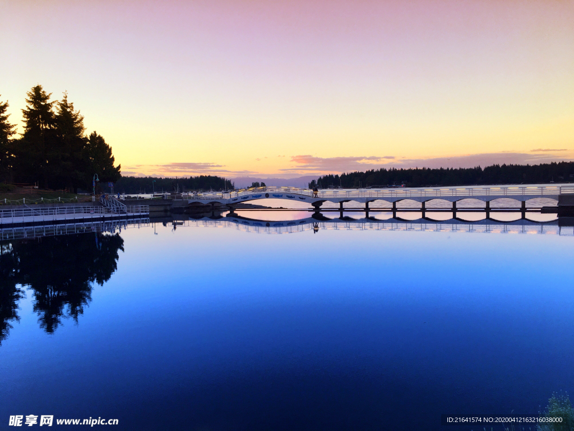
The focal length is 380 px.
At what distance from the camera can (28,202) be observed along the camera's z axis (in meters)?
40.9

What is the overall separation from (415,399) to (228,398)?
283cm

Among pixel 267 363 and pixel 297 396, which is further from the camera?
pixel 267 363

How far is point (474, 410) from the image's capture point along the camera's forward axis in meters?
5.43

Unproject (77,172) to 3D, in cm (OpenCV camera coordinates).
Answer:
(-2833, -580, 5131)

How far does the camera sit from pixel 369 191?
2103 inches

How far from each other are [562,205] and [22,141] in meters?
65.2

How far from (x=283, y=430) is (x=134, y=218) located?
46.7 metres

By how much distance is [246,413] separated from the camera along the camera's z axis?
5.41m

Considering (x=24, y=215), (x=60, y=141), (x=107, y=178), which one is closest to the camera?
(x=24, y=215)

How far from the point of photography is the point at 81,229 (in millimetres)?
32312

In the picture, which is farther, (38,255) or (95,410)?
(38,255)

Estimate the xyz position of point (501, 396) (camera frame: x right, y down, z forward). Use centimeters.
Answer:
(326, 274, 575)

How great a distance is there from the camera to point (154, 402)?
5.69m

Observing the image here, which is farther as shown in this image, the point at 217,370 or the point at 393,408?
the point at 217,370

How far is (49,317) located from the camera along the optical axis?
9773 mm

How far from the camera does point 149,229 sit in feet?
110

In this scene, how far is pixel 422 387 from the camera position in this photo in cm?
603

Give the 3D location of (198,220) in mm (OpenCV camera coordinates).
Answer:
(-10996, 590, 46938)

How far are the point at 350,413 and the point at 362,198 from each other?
46871 millimetres

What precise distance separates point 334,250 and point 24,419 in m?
16.8

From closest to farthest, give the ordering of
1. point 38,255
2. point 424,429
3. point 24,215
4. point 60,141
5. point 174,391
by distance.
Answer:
point 424,429 → point 174,391 → point 38,255 → point 24,215 → point 60,141

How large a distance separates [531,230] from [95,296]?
29.0 meters
